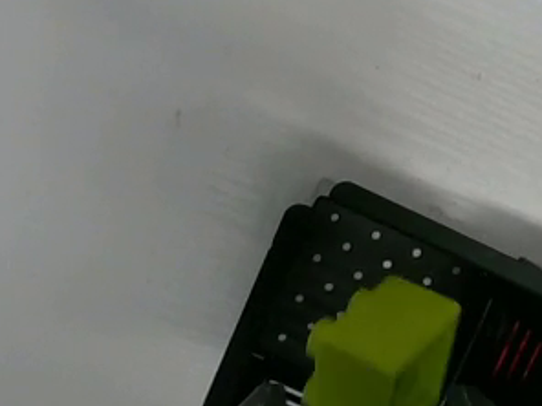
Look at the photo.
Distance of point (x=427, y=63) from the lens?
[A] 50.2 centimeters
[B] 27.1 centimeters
B
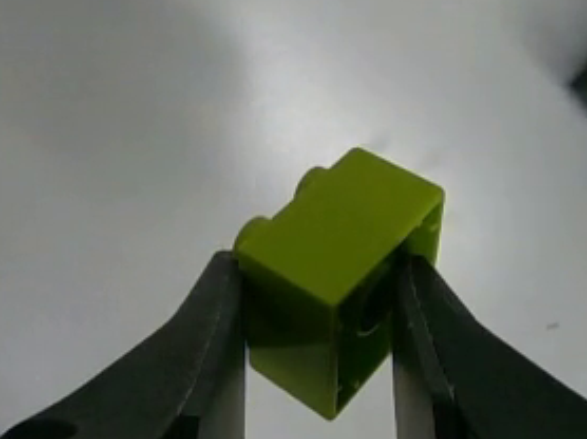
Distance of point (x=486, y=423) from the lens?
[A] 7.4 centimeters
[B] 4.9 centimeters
A
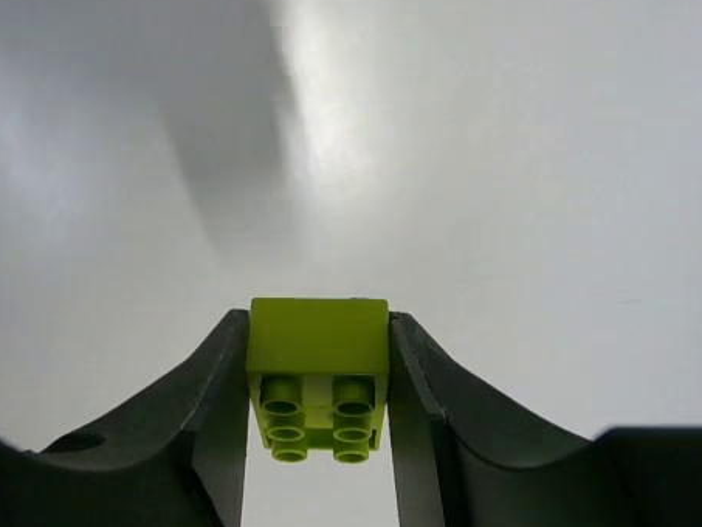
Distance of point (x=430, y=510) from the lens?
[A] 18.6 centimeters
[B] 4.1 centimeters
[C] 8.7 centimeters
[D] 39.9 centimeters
C
